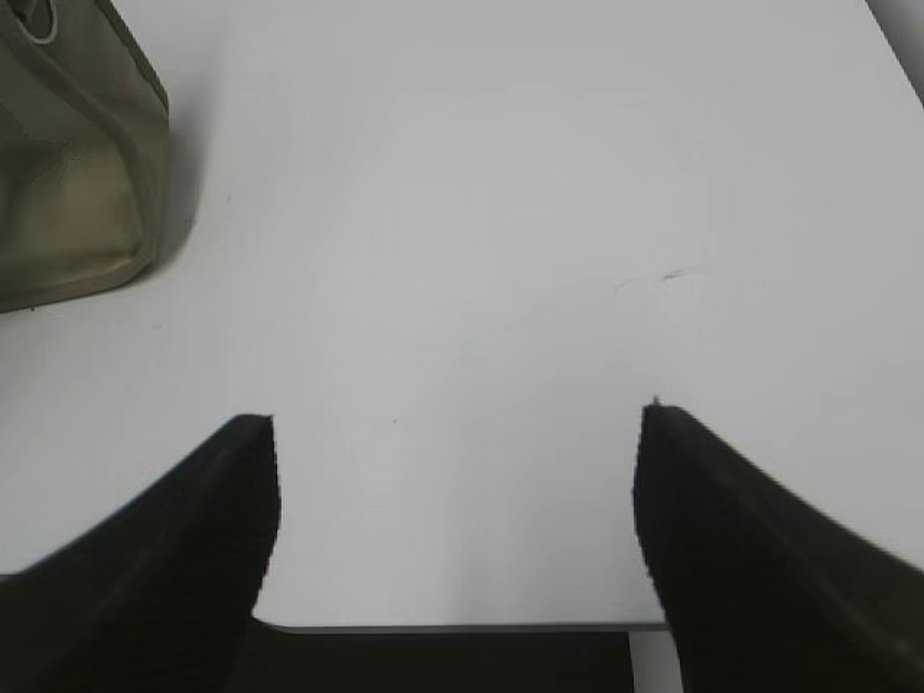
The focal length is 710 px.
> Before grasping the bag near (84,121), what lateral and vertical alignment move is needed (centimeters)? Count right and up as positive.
-18.2, 1.6
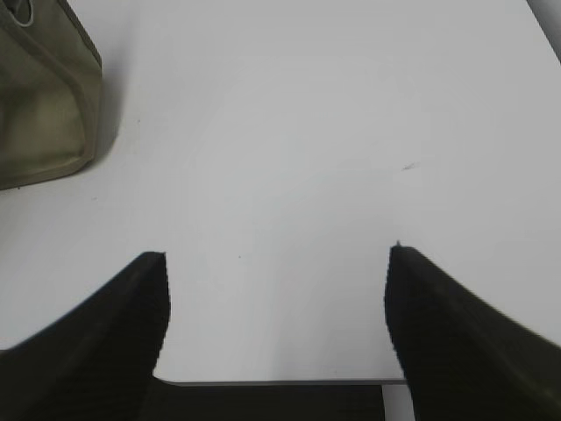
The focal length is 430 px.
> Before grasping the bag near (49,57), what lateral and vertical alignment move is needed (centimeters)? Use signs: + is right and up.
-17.7, 3.0
